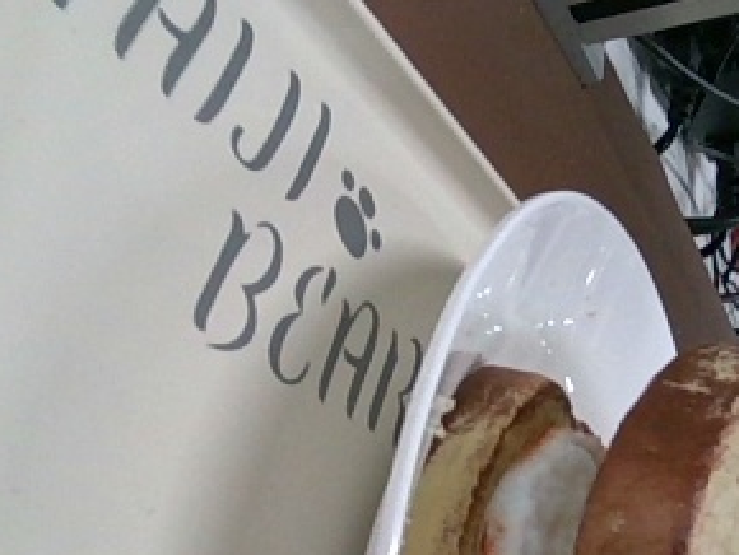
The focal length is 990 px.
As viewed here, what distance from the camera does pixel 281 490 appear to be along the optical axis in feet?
0.628

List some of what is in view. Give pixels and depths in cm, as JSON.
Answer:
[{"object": "plate", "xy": [551, 288], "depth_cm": 21.9}]

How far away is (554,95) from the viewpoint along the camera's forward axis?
0.373 m

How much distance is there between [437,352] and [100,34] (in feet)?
0.248

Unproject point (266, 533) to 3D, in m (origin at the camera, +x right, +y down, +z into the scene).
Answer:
(-0.020, 0.049, 0.185)

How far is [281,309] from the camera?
0.654 feet

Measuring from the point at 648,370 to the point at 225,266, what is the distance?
4.87 inches

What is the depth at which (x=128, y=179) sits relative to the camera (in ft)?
0.552

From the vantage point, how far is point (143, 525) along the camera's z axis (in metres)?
0.159

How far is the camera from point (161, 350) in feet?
0.553

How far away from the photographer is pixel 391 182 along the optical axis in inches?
9.69

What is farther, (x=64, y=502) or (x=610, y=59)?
(x=610, y=59)

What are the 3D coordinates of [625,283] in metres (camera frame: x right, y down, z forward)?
(0.063, 0.002, 0.238)

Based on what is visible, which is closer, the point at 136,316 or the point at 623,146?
the point at 136,316

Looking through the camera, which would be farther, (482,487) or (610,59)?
(610,59)

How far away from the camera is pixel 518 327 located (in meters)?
0.214

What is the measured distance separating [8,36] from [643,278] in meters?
0.155

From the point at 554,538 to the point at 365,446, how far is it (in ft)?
0.195
